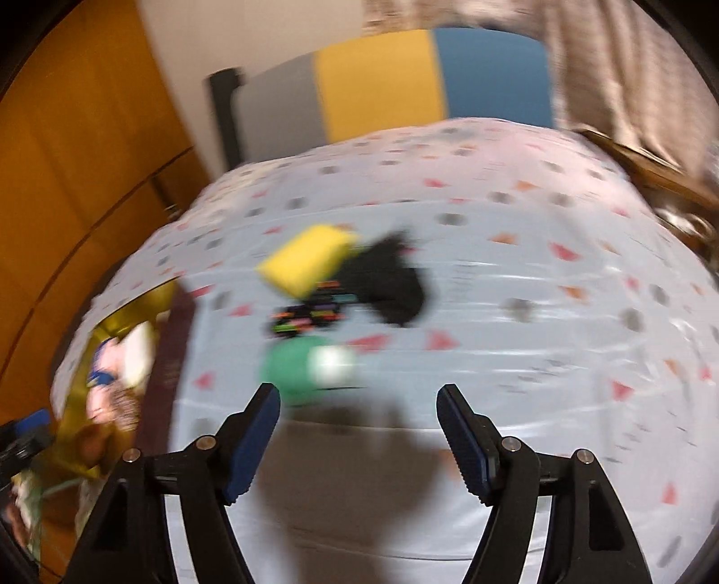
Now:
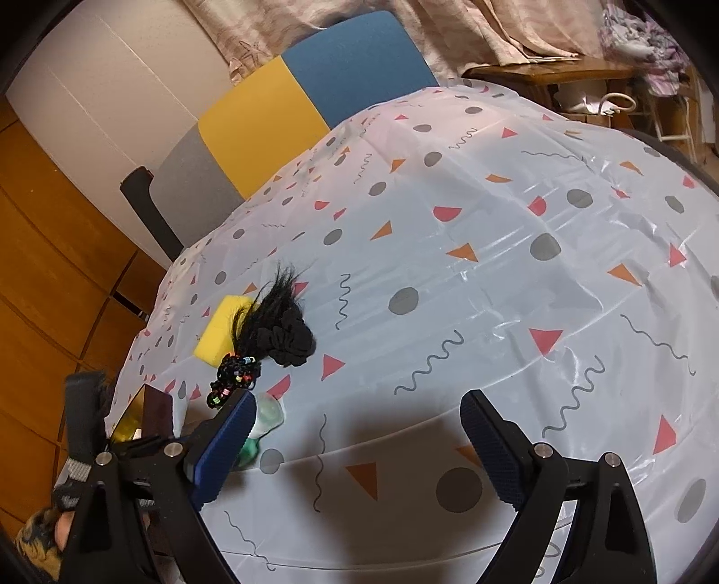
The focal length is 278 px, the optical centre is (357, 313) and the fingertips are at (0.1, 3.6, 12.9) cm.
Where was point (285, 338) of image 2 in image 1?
[411, 294]
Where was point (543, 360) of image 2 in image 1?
[614, 406]
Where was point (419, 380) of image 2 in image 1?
[523, 384]
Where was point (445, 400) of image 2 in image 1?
[539, 409]
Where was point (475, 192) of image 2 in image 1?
[589, 248]
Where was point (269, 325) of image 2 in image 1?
[390, 274]
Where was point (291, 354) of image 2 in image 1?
[406, 313]
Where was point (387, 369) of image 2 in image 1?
[495, 365]
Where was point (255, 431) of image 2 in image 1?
[324, 381]
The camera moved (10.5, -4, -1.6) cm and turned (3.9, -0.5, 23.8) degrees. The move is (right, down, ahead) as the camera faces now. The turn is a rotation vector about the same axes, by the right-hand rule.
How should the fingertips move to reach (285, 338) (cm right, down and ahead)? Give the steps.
In image 1: (411, 294)
Lens distortion: small
Corrected for the turn = (411, 294) rotated by (-3.9, 0.5, -23.8) degrees = (405, 292)
Disparity in x = 405 − 285 = 120 px
Pixels from centre = 405 − 357 = 48 px
Depth = (focal length × move right − pixels from centre × move ahead) / disparity = (278 × 10.5 − 48 × (-1.6)) / 120 = (2919 − (-76.8)) / 120 = 2995.8 / 120 = 25.0 cm
Right of the camera ≈ -6.7 cm
Down from the camera ≈ 2.3 cm
Offset = (right, down, depth) − fingertips = (-6.7, 2.3, 25.0) − (0.1, 3.6, 12.9) = (-6.8, -1.3, 12.1) cm
Would the fingertips close on that exact spot? no
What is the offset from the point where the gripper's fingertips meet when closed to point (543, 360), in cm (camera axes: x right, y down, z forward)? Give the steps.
In image 1: (614, 406)
Lens distortion: too large to triangulate
Depth by eye ≈ 16.0 cm
Right of the camera ≈ 12.9 cm
Down from the camera ≈ 3.3 cm
Offset = (right, down, depth) − fingertips = (12.9, 3.3, 16.0) − (0.1, 3.6, 12.9) = (12.8, -0.3, 3.1) cm
Would the fingertips close on that exact spot? no
